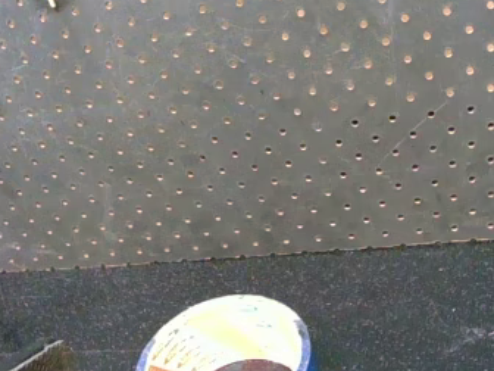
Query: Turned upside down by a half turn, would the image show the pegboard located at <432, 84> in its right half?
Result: no
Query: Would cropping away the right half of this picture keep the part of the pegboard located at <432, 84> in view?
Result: no
